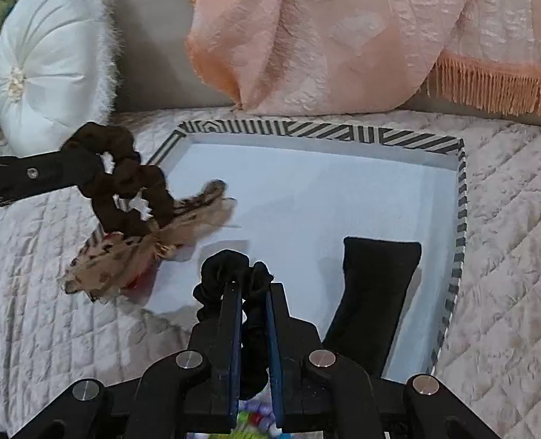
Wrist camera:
Input: Find the depth of the black fabric scrunchie at (238, 265). Answer in inches. Format: JSON
Output: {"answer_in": 5.4}
Input: ok so pixel (355, 210) and the white striped-rim tray at (457, 204), which one is further away from the camera in this shot
Format: JSON
Output: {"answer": "pixel (355, 210)"}
Input: Verify: pixel (312, 144) has smaller depth from the camera than pixel (112, 310). Format: JSON
Output: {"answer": false}
Input: How long would a straight line from the white striped-rim tray at (457, 204) to pixel (185, 359) be, in inches? Format: JSON
Output: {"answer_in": 9.6}
Input: Order pixel (350, 284) and pixel (185, 359) by distance to the camera: which is closest? Format: JSON
Output: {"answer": "pixel (185, 359)"}
Input: Is pixel (478, 22) farther from the camera than pixel (404, 425), or is it the other way around? Format: JSON
Output: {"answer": "pixel (478, 22)"}
